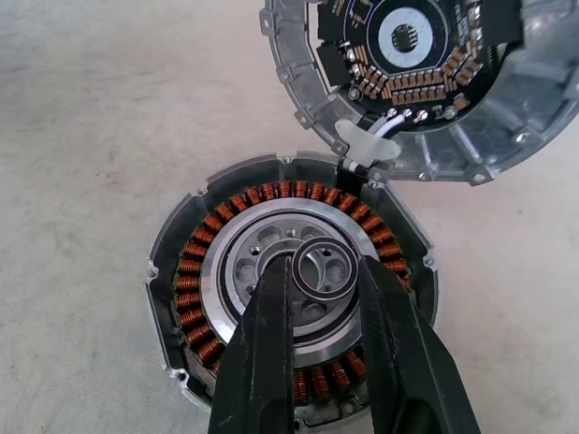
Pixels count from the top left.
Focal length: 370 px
the spot at <133, 165> depth estimate = 17.5 centimeters
the spot at <479, 35> depth estimate = 9.0 centimeters
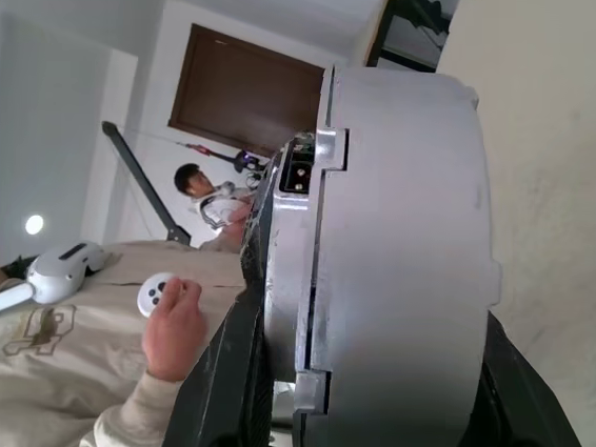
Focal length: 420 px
the person @ <101, 356> depth estimate = 56.4 centimeters
the spot at <65, 247> depth estimate = 67.1 centimeters
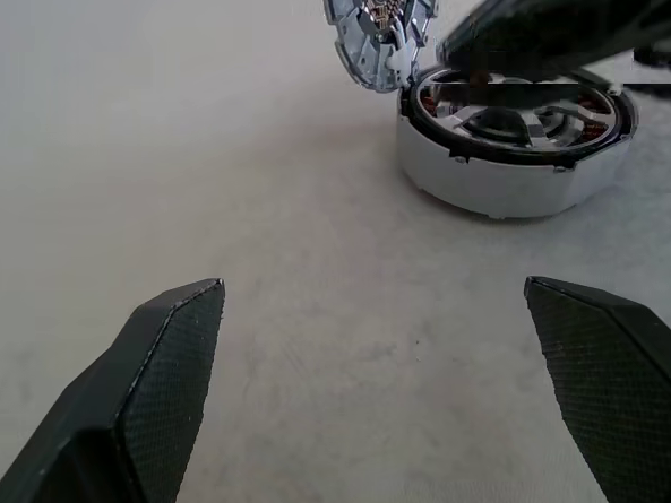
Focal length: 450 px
the spot at <306, 454> depth estimate = 10.2 centimeters
the spot at <225, 466> depth estimate = 9.6 centimeters
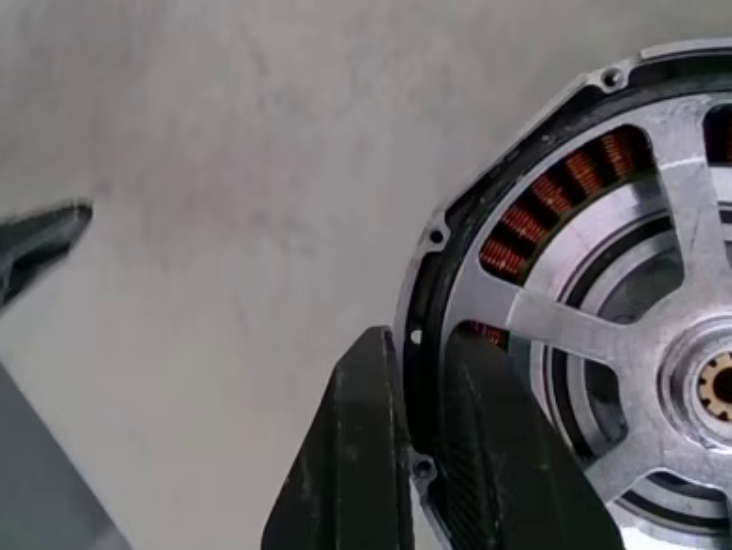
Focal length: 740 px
the spoked rotor @ <731, 391> depth estimate = 9.3 centimeters
the motor housing @ <674, 355> depth estimate = 9.3 centimeters
